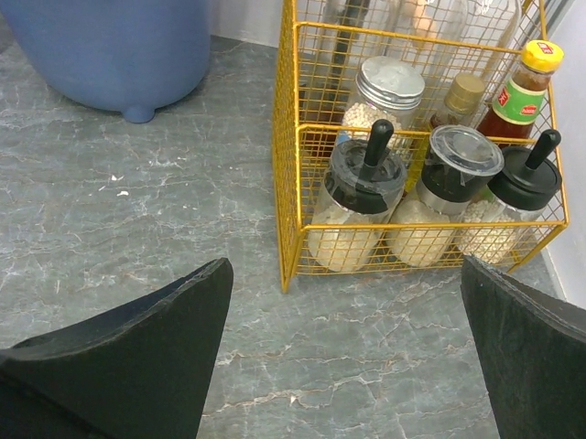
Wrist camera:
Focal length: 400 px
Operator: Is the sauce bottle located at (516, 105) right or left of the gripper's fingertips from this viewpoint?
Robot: right
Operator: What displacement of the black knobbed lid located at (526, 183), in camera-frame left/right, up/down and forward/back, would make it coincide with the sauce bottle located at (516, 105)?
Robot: left: 0.1 inches, up: 2.9 inches, forward: 0.6 inches
